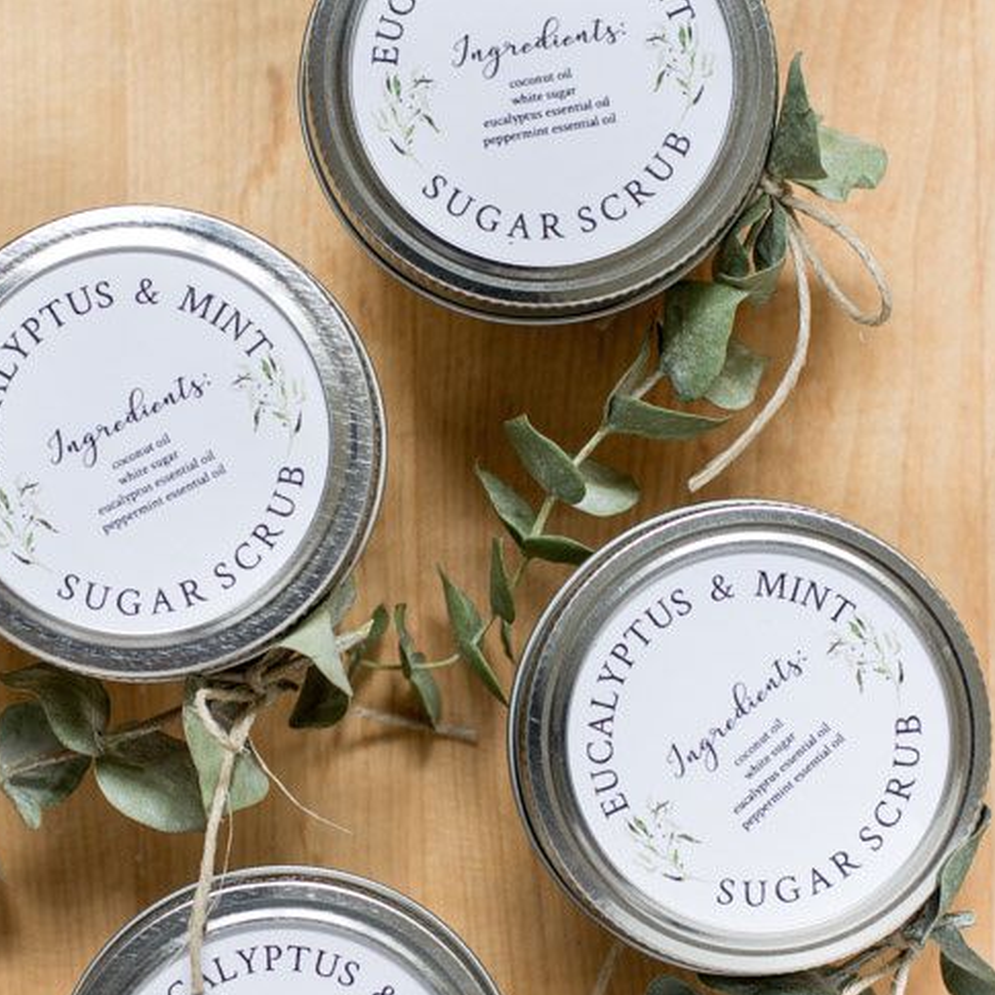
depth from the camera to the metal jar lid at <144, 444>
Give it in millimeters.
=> 381 mm
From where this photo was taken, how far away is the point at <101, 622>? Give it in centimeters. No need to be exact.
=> 38 cm
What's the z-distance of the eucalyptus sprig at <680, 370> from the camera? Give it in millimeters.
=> 397 mm
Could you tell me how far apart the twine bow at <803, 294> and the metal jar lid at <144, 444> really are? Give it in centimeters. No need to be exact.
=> 11 cm
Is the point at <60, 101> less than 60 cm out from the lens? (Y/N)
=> Y
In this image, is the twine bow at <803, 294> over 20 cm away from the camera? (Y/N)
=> Y
